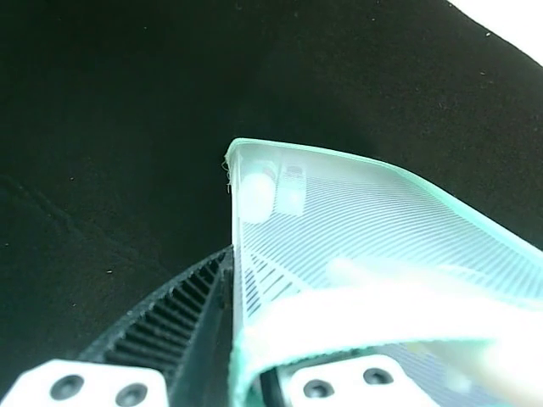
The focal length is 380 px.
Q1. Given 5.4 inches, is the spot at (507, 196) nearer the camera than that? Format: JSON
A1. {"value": false}

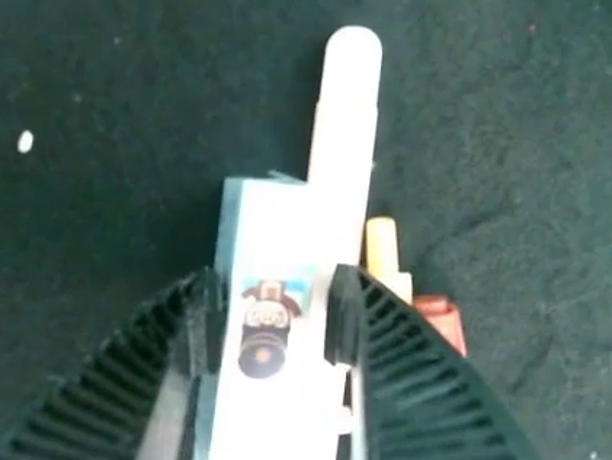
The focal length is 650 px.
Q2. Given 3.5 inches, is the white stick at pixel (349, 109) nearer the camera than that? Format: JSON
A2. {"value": false}

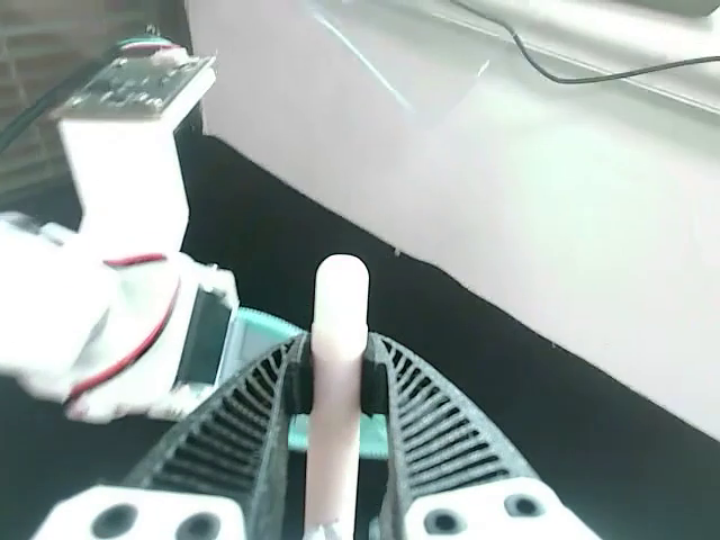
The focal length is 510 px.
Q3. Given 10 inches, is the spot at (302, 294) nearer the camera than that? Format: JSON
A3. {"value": false}

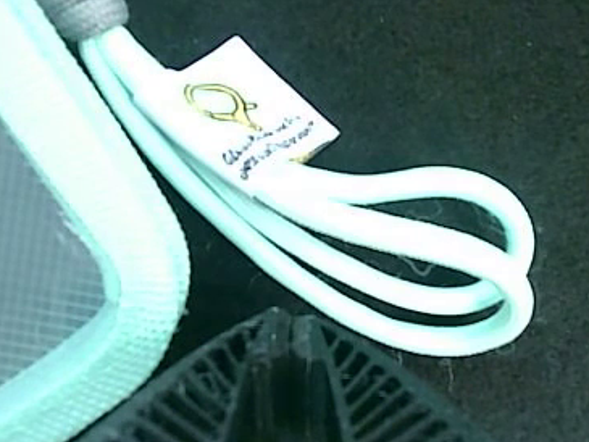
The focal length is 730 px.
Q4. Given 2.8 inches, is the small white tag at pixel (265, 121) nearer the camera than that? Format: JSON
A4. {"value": false}

